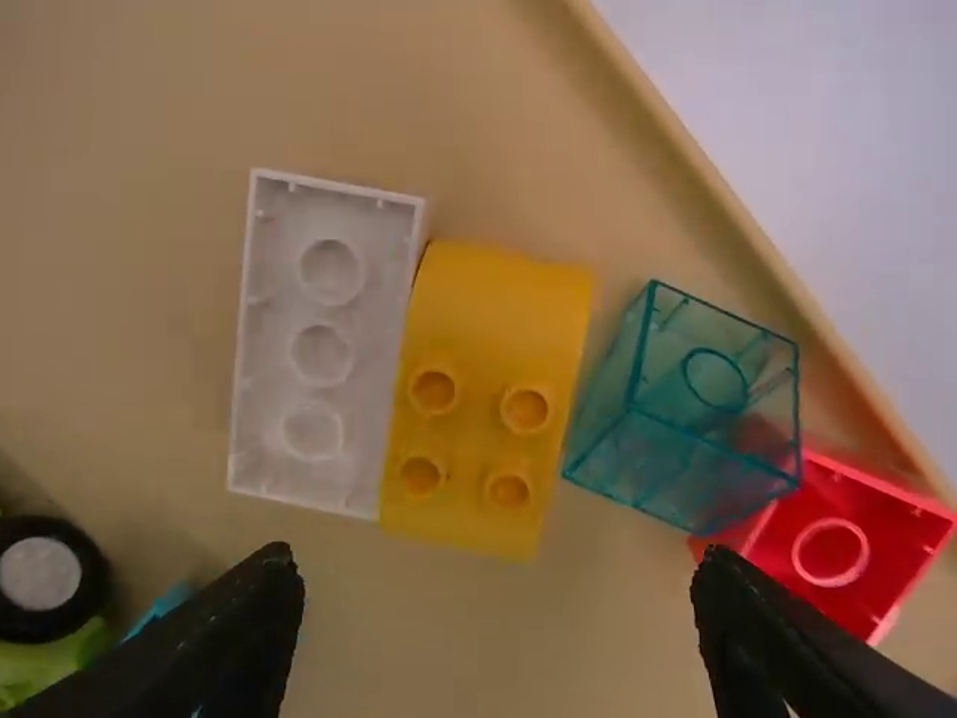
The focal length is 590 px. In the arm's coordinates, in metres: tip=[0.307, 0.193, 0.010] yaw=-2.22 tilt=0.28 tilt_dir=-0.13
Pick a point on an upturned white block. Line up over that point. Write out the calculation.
Upturned white block: pixel (323, 344)
Spot straight below the gripper: (505, 533)
Offset right in the picture ≈ -0.035 m
Offset up in the picture ≈ 0.035 m
Picture right, in the arm's axes = (cos(yaw), sin(yaw)) = (cos(-2.22), sin(-2.22)) = (-0.605, -0.797)
Picture up, in the arm's axes = (-sin(yaw), cos(yaw)) = (0.797, -0.605)
Move = offset right * picture right + offset up * picture up = -0.035 * (-0.605, -0.797) + 0.035 * (0.797, -0.605) = (0.049, 0.007) m
Target = tip + move = (0.307, 0.193) + (0.049, 0.007) = (0.356, 0.200) m
Length of the move = sqrt(0.049^2 + 0.007^2) = 0.049 m
Lined up to begin with (within 0.02 m)? 0.049 >= 0.02, so no
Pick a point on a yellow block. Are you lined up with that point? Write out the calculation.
Yellow block: pixel (483, 403)
Spot straight below the gripper: (505, 533)
Offset right in the picture ≈ -0.004 m
Offset up in the picture ≈ 0.026 m
Picture right, in the arm's axes = (cos(yaw), sin(yaw)) = (cos(-2.22), sin(-2.22)) = (-0.605, -0.797)
Picture up, in the arm's axes = (-sin(yaw), cos(yaw)) = (0.797, -0.605)
Move = offset right * picture right + offset up * picture up = -0.004 * (-0.605, -0.797) + 0.026 * (0.797, -0.605) = (0.023, -0.013) m
Target = tip + move = (0.307, 0.193) + (0.023, -0.013) = (0.330, 0.180) m
Length of the move = sqrt(0.023^2 + (-0.013)^2) = 0.026 m
Lined up (within 0.02 m)? 0.026 >= 0.02, so no
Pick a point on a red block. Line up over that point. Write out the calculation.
Red block: pixel (841, 546)
Spot straight below the gripper: (505, 533)
Offset right in the picture ≈ 0.061 m
Offset up in the picture ≈ -0.001 m
Picture right, in the arm's axes = (cos(yaw), sin(yaw)) = (cos(-2.22), sin(-2.22)) = (-0.605, -0.797)
Picture up, in the arm's axes = (-sin(yaw), cos(yaw)) = (0.797, -0.605)
Move = offset right * picture right + offset up * picture up = 0.061 * (-0.605, -0.797) + (-0.001) * (0.797, -0.605) = (-0.038, -0.048) m
Target = tip + move = (0.307, 0.193) + (-0.038, -0.048) = (0.269, 0.145) m
Length of the move = sqrt((-0.038)^2 + (-0.048)^2) = 0.061 m
Lined up to begin with (within 0.02 m)? 0.061 >= 0.02, so no
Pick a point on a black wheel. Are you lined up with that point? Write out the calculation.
Black wheel: pixel (44, 581)
Spot straight below the gripper: (505, 533)
Offset right in the picture ≈ -0.101 m
Offset up in the picture ≈ -0.018 m
Picture right, in the arm's axes = (cos(yaw), sin(yaw)) = (cos(-2.22), sin(-2.22)) = (-0.605, -0.797)
Picture up, in the arm's axes = (-sin(yaw), cos(yaw)) = (0.797, -0.605)
Move = offset right * picture right + offset up * picture up = -0.101 * (-0.605, -0.797) + (-0.018) * (0.797, -0.605) = (0.047, 0.091) m
Target = tip + move = (0.307, 0.193) + (0.047, 0.091) = (0.354, 0.284) m
Length of the move = sqrt(0.047^2 + 0.091^2) = 0.102 m
Lined up (within 0.02 m)? 0.102 >= 0.02, so no
